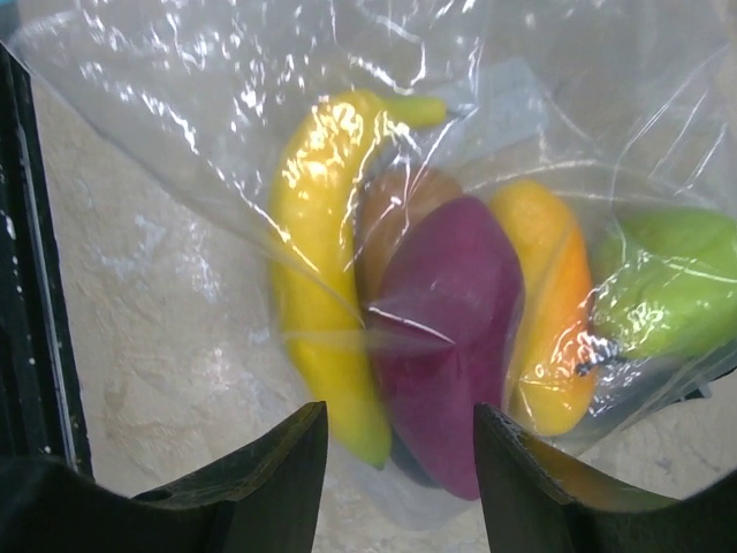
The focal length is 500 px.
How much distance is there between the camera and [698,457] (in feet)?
0.922

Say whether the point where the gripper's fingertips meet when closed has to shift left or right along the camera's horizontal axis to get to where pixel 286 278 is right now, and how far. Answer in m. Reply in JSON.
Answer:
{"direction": "left", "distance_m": 0.042}

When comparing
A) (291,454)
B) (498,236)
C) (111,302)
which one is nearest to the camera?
(291,454)

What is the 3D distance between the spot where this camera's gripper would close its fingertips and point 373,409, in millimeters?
66

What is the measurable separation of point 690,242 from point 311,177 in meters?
0.157

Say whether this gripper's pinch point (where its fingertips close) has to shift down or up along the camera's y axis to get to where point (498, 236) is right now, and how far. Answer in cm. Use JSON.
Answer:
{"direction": "up", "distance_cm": 5.1}

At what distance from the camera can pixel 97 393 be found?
27.0 cm

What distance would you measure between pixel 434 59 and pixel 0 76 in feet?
0.668

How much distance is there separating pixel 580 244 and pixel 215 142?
0.587 ft

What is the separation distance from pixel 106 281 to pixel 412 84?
0.183 metres

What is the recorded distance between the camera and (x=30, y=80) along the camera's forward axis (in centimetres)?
24.6

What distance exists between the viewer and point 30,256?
0.843 ft

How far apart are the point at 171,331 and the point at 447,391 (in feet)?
0.533

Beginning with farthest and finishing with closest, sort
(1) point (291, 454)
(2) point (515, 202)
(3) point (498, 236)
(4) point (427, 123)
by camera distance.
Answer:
(4) point (427, 123) > (2) point (515, 202) > (3) point (498, 236) > (1) point (291, 454)

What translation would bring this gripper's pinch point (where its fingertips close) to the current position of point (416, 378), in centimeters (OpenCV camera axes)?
(0.8, -0.2, 2.8)

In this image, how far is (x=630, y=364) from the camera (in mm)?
199

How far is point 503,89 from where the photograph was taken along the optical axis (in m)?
0.248

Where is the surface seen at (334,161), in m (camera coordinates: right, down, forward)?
(-0.013, -0.045, 0.198)

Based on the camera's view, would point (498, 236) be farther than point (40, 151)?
No

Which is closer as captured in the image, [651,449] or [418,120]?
[418,120]

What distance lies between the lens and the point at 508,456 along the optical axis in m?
0.092

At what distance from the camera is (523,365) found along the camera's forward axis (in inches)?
8.25

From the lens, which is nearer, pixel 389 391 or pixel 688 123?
pixel 389 391

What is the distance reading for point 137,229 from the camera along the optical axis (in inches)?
10.14

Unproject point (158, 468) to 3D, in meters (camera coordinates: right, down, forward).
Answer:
(-0.113, 0.104, 0.277)

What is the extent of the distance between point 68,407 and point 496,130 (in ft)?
0.866

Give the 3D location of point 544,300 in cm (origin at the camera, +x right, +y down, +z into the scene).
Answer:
(7.4, 1.0, 20.4)
